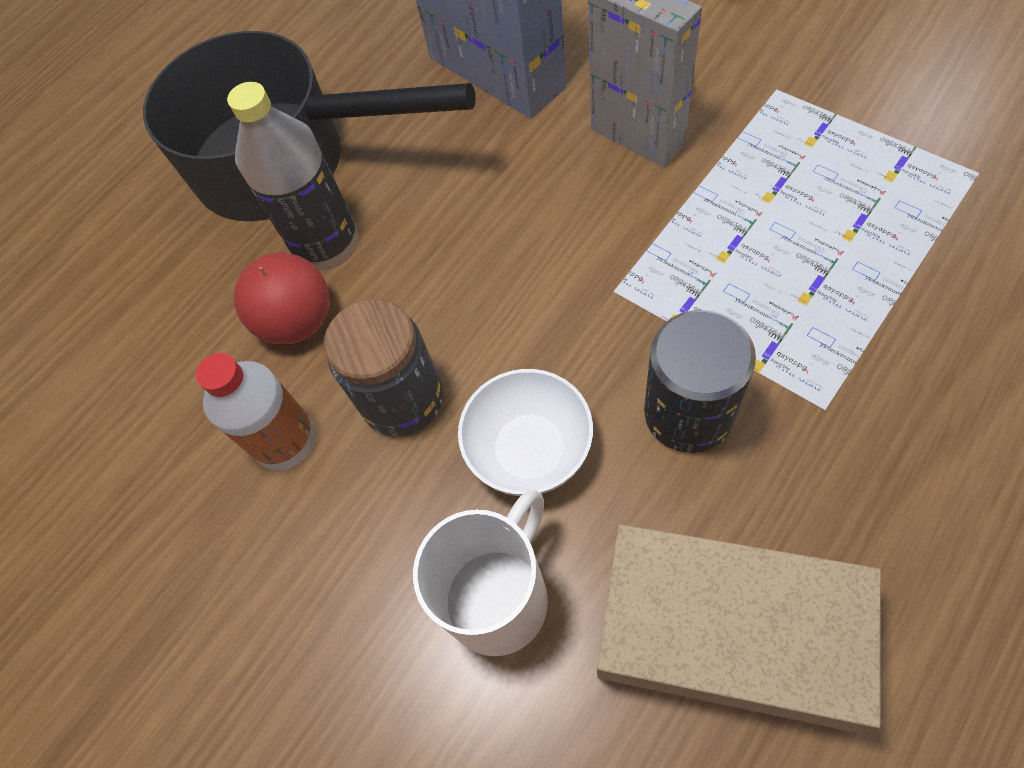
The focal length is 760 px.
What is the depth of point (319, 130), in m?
0.758
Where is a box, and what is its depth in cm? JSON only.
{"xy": [744, 628], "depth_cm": 50.4}
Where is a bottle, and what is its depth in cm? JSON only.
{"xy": [255, 411], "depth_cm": 57.7}
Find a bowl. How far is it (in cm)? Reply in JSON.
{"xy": [525, 431], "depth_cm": 64.7}
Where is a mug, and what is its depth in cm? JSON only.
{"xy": [484, 577], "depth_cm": 59.6}
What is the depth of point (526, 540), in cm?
49.8
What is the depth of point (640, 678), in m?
0.498
